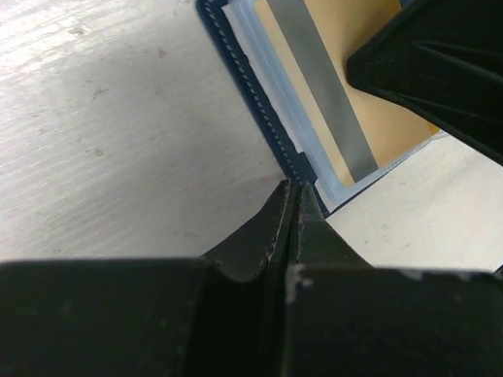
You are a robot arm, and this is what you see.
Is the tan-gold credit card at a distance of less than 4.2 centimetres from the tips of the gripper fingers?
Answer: no
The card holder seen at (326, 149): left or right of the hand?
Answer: right
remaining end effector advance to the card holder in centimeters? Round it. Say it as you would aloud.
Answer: two centimetres
